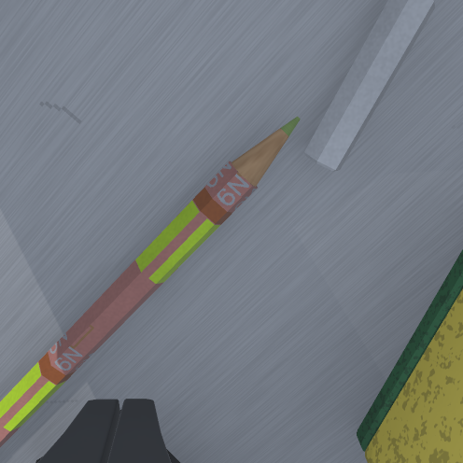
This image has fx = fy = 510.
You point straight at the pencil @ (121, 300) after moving 0 centimetres to the left and 1 centimetre up.
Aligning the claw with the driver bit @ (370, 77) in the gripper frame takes 4 centimetres to the right and 5 centimetres up.
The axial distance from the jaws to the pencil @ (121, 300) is 2 centimetres.
